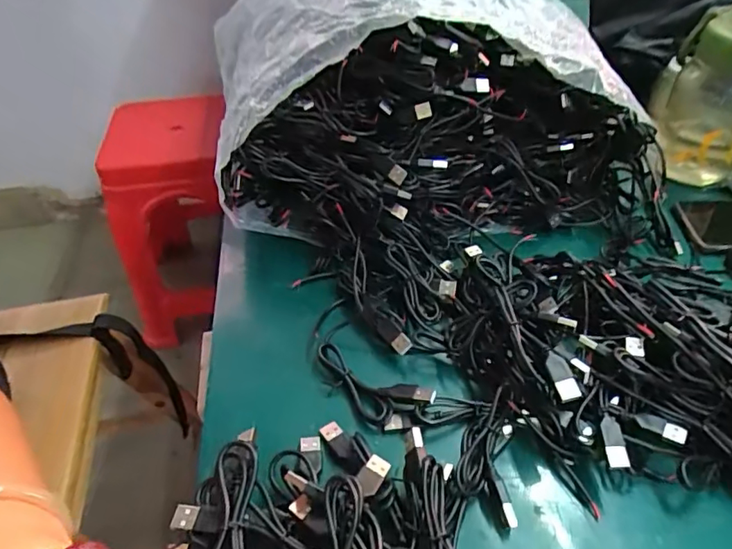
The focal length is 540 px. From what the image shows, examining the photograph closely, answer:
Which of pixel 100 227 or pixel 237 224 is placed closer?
pixel 237 224

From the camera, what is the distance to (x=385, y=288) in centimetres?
44.0

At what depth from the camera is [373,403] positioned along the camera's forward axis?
366mm

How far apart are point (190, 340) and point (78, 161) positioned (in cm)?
64.9

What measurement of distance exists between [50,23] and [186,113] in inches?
17.14

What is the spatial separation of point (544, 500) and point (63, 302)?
698 mm

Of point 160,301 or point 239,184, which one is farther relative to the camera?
point 160,301

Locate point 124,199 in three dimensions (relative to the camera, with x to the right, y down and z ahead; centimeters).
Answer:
(-48.2, -14.7, 115.4)

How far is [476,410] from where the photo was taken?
353 millimetres

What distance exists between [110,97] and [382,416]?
1.351m

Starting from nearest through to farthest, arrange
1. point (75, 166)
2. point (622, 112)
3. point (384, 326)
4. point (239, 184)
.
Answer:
point (384, 326) < point (239, 184) < point (622, 112) < point (75, 166)

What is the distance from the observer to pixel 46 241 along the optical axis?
67.76 inches

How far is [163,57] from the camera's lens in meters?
1.303

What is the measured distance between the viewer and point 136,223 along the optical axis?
1184mm

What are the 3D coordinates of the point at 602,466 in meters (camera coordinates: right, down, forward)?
(0.157, 0.127, 0.334)

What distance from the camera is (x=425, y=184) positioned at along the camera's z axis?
492 millimetres

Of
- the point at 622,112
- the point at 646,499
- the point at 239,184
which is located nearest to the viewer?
the point at 646,499

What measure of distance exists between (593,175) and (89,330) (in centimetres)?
64.2

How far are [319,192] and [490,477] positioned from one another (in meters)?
0.265

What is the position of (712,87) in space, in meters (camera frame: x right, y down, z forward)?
(0.356, -0.192, 0.528)

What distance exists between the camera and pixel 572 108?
1.669ft

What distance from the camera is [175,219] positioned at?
1.573 metres

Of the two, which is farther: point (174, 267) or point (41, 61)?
point (174, 267)
